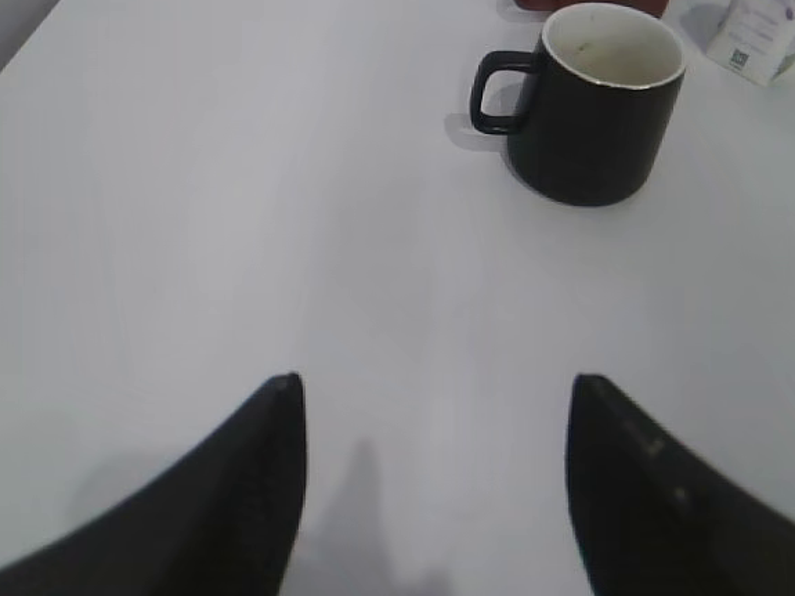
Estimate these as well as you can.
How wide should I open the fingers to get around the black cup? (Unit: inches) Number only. 4.4
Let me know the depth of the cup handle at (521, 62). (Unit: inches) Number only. 15.0
